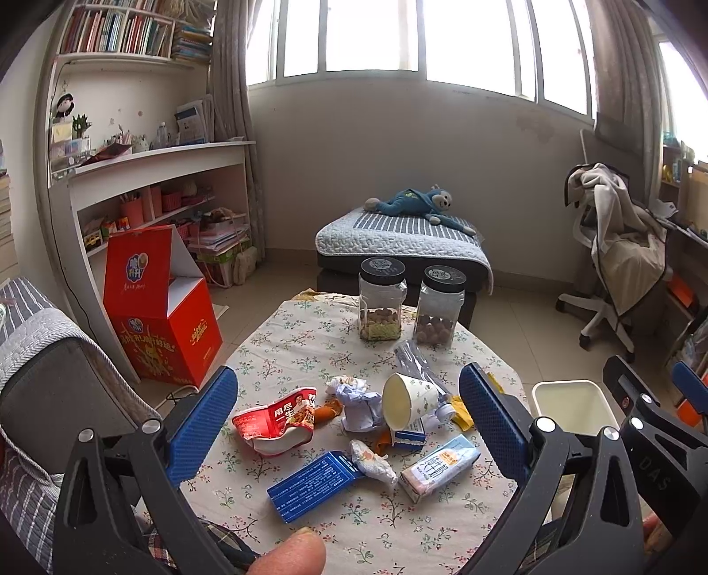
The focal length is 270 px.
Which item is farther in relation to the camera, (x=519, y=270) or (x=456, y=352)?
(x=519, y=270)

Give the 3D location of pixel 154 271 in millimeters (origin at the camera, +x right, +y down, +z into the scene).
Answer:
(-548, -61, 629)

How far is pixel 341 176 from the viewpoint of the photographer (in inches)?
52.34

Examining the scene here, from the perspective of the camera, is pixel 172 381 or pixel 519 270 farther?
pixel 519 270

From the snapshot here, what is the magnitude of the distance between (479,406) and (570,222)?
1.642m

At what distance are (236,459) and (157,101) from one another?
1568mm

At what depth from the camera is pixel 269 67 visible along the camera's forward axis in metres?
1.105

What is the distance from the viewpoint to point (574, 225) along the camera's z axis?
1.024m

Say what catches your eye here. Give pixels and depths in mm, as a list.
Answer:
- paper cup (409, 400): 349 mm

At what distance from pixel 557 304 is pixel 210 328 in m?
1.674

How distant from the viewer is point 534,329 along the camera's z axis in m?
1.046

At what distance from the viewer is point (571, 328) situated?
102.3 cm

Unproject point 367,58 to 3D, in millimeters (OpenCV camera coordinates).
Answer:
(99, -1212, 1021)

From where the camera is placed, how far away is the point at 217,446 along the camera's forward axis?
0.353 meters

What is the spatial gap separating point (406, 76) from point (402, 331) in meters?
1.222

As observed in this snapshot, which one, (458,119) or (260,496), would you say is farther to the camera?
(458,119)

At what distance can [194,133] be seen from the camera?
1119 millimetres

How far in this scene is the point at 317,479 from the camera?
0.290 meters
